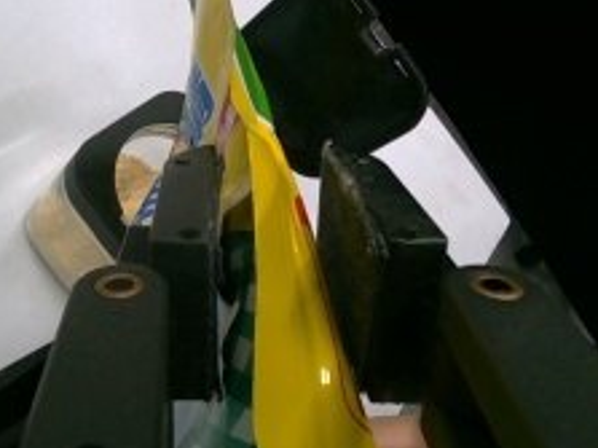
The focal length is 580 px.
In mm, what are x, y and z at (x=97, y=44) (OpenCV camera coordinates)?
(-117, -105, 322)

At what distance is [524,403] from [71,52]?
31.2 centimetres

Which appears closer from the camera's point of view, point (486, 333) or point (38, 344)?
point (486, 333)

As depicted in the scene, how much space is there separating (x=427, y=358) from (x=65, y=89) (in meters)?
0.277

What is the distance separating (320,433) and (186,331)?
0.077 ft

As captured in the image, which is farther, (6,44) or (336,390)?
(6,44)

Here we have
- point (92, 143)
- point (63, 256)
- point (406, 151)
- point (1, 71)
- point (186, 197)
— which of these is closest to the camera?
point (186, 197)

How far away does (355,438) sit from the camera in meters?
0.085

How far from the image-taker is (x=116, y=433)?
5.1 centimetres

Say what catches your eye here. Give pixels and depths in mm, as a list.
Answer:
- bag [274,309]: 89 mm
- container [87,218]: 216 mm

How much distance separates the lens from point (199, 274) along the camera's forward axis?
7.9cm

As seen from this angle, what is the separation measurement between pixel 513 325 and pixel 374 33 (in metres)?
0.172

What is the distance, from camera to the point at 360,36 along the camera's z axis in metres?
0.223

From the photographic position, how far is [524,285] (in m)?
0.079

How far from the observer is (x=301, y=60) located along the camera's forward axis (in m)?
0.237

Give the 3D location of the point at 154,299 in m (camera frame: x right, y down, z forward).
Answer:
(-0.018, 0.009, 0.070)

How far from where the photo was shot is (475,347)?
0.068 meters

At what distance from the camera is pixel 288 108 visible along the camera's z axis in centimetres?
24.9
